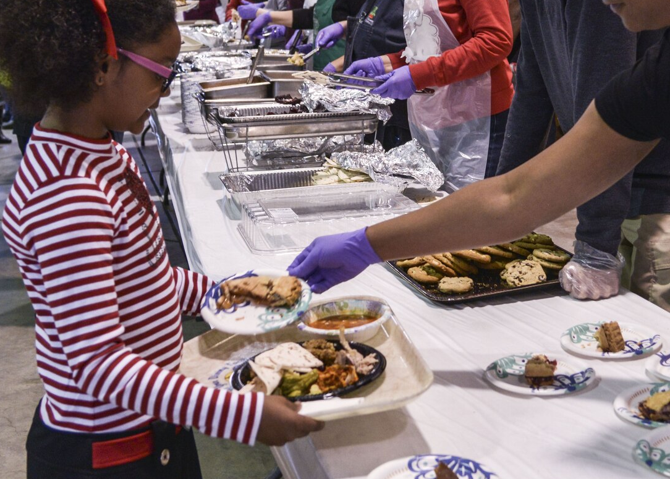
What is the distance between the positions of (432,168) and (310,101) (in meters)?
0.56

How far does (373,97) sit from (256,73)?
0.85 m

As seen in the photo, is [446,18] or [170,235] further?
[170,235]

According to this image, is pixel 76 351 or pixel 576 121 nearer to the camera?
pixel 76 351

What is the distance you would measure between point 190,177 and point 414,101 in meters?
0.77

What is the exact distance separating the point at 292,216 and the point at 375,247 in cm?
57

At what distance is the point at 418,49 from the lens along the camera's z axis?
9.44 ft

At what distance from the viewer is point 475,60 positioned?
2694mm

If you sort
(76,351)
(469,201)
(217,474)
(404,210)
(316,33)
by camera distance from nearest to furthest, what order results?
(76,351) → (469,201) → (404,210) → (217,474) → (316,33)

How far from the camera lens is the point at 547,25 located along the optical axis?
193cm

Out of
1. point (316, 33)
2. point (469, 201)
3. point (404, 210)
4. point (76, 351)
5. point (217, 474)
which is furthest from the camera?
point (316, 33)

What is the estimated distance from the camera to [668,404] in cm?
122

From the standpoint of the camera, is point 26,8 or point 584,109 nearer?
point 26,8

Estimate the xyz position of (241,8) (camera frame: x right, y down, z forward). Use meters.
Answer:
(-0.62, -1.54, 6.33)

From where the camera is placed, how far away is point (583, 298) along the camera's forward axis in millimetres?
1685

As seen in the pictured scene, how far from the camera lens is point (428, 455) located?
3.74ft

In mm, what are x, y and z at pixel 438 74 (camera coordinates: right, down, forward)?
(286, -461, 2696)

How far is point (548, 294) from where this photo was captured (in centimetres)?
172

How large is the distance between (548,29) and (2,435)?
1973mm

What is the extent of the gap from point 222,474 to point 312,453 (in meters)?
1.51

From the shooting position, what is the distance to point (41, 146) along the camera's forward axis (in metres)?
1.18

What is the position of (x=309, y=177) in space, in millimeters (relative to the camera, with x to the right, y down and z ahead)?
(-63, -152, 2350)

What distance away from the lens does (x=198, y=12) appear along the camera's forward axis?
831 cm
